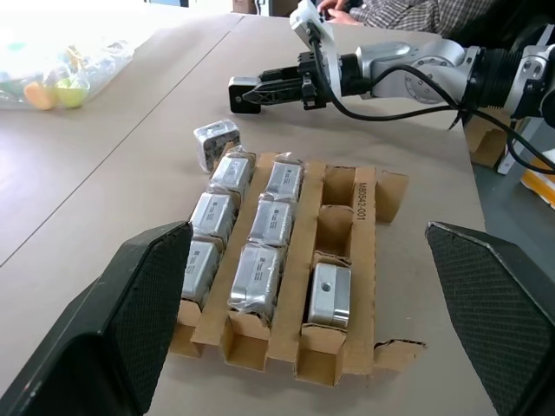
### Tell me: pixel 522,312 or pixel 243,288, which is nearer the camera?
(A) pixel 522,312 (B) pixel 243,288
(A) pixel 522,312

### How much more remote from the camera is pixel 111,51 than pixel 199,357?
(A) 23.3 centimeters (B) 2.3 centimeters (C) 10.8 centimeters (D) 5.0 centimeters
(A) 23.3 centimeters

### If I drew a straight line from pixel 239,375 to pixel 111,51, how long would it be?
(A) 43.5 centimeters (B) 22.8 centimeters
(A) 43.5 centimeters

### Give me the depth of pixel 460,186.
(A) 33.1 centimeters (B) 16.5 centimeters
(A) 33.1 centimeters

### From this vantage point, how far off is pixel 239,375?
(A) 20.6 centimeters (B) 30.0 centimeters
(A) 20.6 centimeters

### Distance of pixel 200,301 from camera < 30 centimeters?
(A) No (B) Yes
(B) Yes

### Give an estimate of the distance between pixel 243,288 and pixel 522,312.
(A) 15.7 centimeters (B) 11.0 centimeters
(A) 15.7 centimeters

